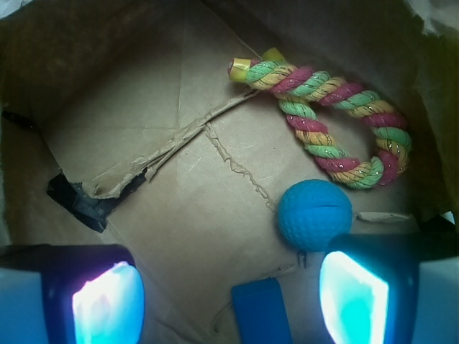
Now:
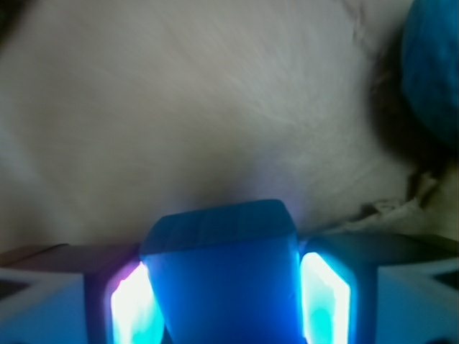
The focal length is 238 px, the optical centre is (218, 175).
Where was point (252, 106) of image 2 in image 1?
[230, 232]
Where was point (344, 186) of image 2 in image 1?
[272, 262]
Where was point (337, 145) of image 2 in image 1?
[266, 245]
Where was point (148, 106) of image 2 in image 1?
[188, 234]
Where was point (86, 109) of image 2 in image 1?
[160, 236]
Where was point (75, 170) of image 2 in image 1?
[153, 263]
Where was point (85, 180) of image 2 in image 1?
[158, 267]
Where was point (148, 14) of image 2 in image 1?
[187, 199]
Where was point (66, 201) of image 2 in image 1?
[147, 278]
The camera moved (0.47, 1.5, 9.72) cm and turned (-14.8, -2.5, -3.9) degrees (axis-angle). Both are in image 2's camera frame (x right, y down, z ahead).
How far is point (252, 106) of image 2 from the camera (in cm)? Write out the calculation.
In image 1: (230, 232)
Lens distortion: small
Corrected for the turn = (230, 232) rotated by (14.8, 2.5, 3.9) degrees = (238, 171)
Parallax in y = 171 − 106 = 65 px
Pixels from centre = 171 − 175 = -4 px
Depth = (focal length × move down − pixels from centre × move ahead) ÷ parallax = (238 × 1.5 − (-4) × 9.72) ÷ 65 = (357 − (-38.88)) ÷ 65 = 395.88 ÷ 65 = 6.1 cm
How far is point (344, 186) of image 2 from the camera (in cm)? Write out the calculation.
In image 1: (272, 262)
Lens distortion: small
Corrected for the turn = (272, 262) rotated by (14.8, 2.5, 3.9) degrees = (276, 201)
Parallax in x = 276 − 344 = -68 px
Pixels from centre = 276 − 218 = 58 px
Depth = (focal length × move right − pixels from centre × move ahead) ÷ parallax = (238 × 0.47 − 58 × 9.72) ÷ (-68) = (111.86 − 563.76) ÷ (-68) = -451.9 ÷ (-68) = 6.6 cm
